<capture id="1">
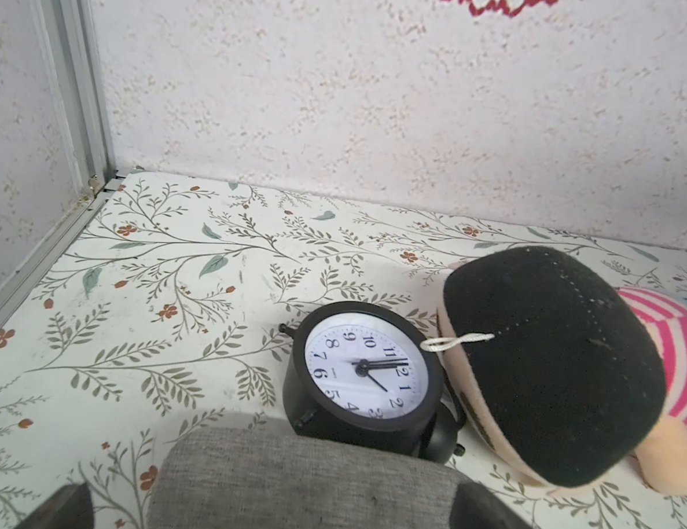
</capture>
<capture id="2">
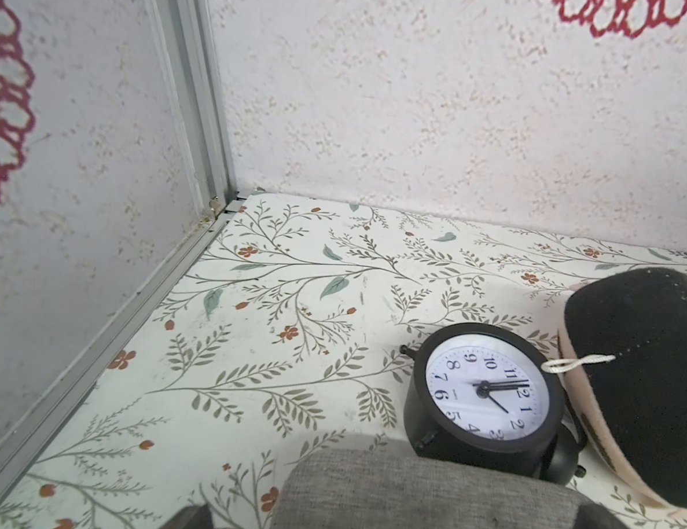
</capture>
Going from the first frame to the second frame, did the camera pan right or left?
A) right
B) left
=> B
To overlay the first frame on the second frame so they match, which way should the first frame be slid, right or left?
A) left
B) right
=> B
